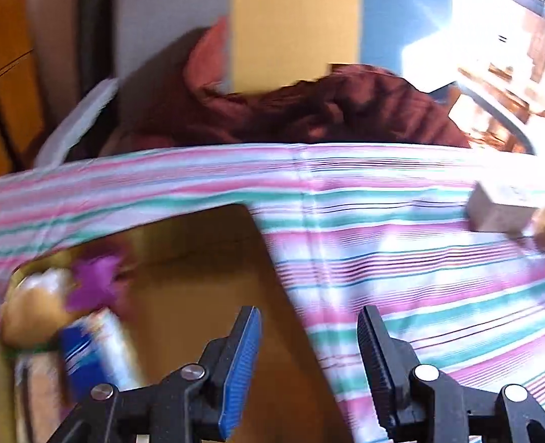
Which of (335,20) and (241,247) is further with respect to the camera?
(335,20)

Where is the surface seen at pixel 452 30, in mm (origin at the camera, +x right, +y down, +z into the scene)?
(598, -677, 792)

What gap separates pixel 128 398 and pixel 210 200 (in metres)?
0.308

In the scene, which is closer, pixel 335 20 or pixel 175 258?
pixel 175 258

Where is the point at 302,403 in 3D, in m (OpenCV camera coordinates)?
(0.020, 0.138, 0.205)

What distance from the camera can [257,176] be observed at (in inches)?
15.74

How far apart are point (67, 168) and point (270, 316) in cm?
43.5

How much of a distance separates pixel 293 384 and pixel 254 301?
0.274 ft

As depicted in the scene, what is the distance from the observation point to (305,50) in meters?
0.819

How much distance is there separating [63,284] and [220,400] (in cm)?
27.1

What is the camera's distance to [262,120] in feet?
2.143

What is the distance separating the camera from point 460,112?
128.8cm

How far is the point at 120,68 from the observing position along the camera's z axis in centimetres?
80.9

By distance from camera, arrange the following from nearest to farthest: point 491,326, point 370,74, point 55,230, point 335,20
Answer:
1. point 491,326
2. point 55,230
3. point 370,74
4. point 335,20

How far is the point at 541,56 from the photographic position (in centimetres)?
101.4

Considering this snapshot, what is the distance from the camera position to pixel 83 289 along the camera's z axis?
24.1cm

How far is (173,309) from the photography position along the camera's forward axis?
0.881 feet

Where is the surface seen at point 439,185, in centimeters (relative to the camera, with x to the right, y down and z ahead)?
(23.8, -5.4, 39.7)

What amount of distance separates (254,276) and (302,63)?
767mm

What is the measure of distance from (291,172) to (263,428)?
12.07 inches

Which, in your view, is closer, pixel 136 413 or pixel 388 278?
pixel 136 413

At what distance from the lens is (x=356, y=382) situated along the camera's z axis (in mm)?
215

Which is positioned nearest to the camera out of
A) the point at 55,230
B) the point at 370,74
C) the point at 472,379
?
the point at 472,379
